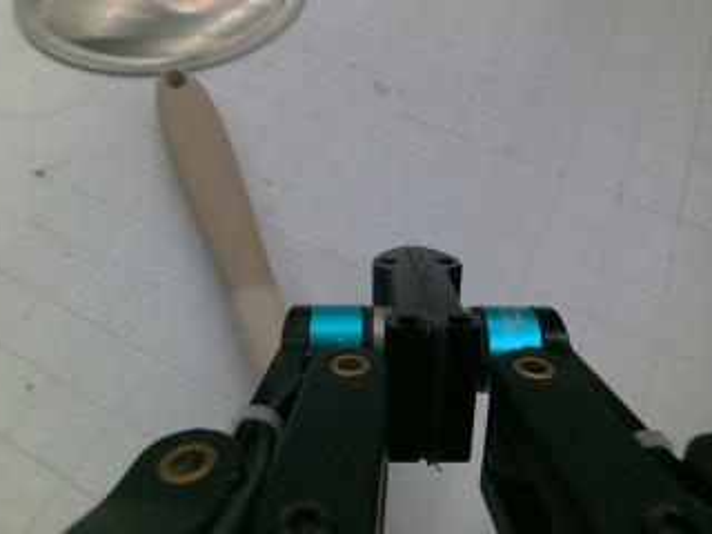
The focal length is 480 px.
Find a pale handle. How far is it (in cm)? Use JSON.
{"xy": [199, 147], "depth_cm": 18.4}
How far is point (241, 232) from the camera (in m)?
0.167
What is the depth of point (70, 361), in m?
0.151
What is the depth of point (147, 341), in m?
0.155
